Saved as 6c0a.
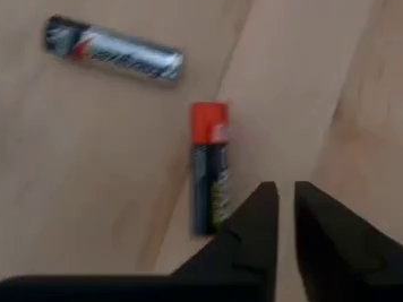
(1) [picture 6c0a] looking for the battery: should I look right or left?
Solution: left
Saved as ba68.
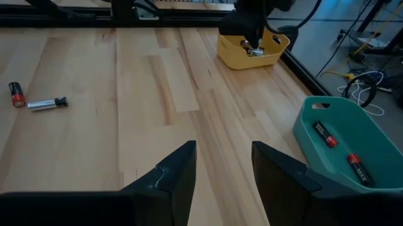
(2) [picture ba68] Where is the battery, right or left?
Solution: left
